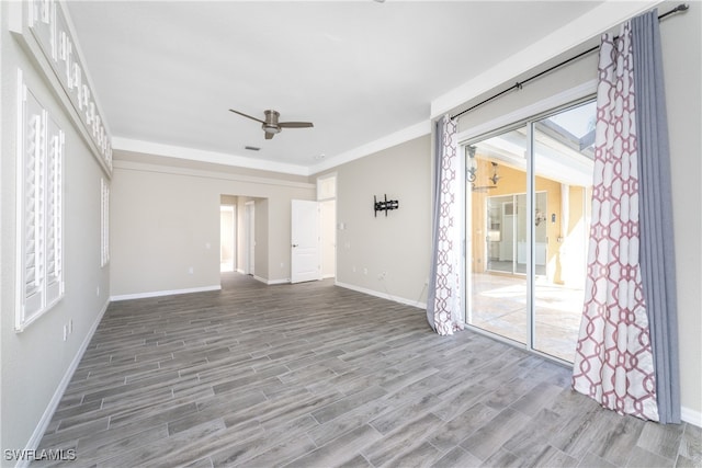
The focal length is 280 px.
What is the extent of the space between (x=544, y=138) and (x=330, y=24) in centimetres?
253

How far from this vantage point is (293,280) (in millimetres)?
7160

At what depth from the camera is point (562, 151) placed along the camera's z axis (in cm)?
326

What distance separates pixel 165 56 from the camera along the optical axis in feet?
9.47

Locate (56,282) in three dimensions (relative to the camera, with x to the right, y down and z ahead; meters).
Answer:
(-2.15, 0.35, 2.07)

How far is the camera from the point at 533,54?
2.75 m

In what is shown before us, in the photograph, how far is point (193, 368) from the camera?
265 cm

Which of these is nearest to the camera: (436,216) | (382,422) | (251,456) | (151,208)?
(251,456)

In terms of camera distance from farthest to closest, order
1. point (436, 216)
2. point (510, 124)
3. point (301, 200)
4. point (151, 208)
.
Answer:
point (301, 200), point (151, 208), point (436, 216), point (510, 124)

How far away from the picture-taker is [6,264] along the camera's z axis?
1353 mm

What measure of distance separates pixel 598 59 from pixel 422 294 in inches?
136

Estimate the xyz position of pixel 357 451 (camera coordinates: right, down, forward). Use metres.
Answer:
(0.04, 1.28, 1.67)

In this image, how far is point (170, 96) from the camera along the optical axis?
375 centimetres

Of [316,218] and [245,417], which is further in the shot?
[316,218]

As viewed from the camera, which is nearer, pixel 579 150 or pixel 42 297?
pixel 42 297

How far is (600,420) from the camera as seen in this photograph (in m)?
1.96

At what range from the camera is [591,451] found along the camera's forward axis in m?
1.69

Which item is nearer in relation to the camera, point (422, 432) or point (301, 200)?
point (422, 432)

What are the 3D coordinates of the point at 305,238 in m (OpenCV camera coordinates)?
(-1.18, 0.11, 7.34)

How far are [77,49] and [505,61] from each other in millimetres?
4195

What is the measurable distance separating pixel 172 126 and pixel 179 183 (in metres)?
1.36

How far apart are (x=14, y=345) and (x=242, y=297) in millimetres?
4129

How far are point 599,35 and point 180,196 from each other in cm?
659
